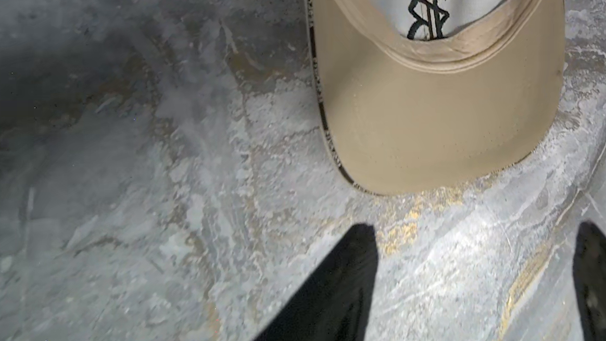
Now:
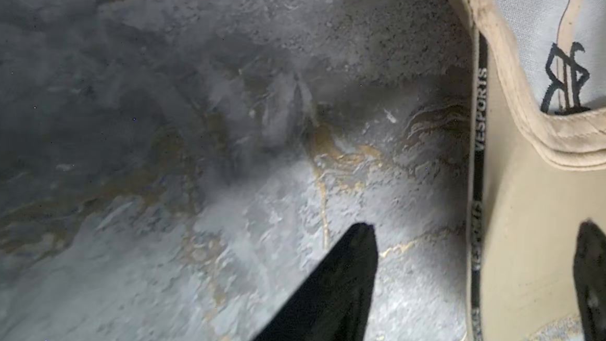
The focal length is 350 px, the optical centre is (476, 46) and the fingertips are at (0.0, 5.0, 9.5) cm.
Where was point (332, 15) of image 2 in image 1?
out of view
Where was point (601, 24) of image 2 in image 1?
out of view
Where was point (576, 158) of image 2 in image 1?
[429, 64]
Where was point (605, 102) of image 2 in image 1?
[458, 30]
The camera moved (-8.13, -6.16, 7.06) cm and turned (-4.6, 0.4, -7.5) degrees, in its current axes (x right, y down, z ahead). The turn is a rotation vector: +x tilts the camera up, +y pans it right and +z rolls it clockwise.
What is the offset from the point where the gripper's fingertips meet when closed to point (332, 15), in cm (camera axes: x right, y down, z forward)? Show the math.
In image 1: out of view, so can't triangulate
Estimated depth ≈ 14.3 cm
Right of the camera = (x − centre x) × depth ÷ focal length = (332 − 476) × 14.3 ÷ 350 = -5.9 cm
Down from the camera = (y − centre y) × depth ÷ focal length = (15 − 46) × 14.3 ÷ 350 = -1.3 cm
From the fingertips = (right, down, depth) − fingertips = (-5.9, -1.3, 14.3) − (0.0, 5.0, 9.5) = (-5.9, -6.3, 4.8) cm
Would the fingertips close on that exact spot? no
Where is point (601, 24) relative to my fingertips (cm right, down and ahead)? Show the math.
In image 1: out of view, so can't triangulate
Estimated depth ≈ 20.3 cm
Right of the camera = (x − centre x) × depth ÷ focal length = (601 − 476) × 20.3 ÷ 350 = 7.2 cm
Down from the camera = (y − centre y) × depth ÷ focal length = (24 − 46) × 20.3 ÷ 350 = -1.3 cm
From the fingertips = (right, down, depth) − fingertips = (7.2, -1.3, 20.3) − (0.0, 5.0, 9.5) = (7.2, -6.3, 10.8) cm
Would the fingertips close on that exact spot? no
